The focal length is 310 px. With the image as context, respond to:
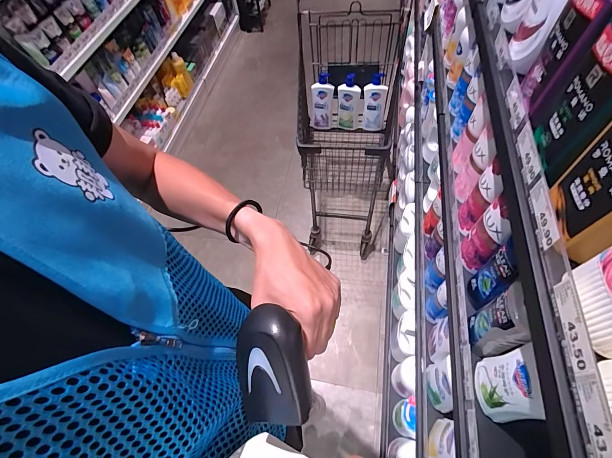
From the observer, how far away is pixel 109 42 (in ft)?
5.662

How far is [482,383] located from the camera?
1.787ft

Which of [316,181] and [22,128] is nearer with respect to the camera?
[22,128]

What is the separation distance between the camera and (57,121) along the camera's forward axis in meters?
0.240

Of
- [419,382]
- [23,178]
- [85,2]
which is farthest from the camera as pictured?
[85,2]

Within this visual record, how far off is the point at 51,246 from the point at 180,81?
2386 mm

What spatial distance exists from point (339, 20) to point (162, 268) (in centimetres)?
132.5

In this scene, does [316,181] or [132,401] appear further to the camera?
[316,181]

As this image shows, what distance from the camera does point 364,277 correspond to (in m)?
1.573

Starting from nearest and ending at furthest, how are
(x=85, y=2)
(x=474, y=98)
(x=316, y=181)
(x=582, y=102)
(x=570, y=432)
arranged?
(x=570, y=432) < (x=582, y=102) < (x=474, y=98) < (x=316, y=181) < (x=85, y=2)

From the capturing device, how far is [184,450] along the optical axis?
23.3cm

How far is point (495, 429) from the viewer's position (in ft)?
1.784

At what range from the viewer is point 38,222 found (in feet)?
0.643

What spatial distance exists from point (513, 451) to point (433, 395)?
0.301 m

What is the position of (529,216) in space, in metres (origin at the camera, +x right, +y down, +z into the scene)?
(0.293, -0.016, 0.413)

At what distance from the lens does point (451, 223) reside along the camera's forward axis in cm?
75.3

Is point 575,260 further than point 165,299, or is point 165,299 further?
point 575,260

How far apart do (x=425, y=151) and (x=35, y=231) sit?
4.286 ft

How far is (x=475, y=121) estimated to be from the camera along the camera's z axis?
70.6cm

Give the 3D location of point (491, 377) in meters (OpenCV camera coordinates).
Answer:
(0.308, 0.247, 0.521)

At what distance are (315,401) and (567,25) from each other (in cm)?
133.2

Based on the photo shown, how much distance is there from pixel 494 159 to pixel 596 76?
254mm

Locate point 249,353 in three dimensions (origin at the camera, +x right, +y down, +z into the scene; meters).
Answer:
(-0.050, 0.111, 0.280)
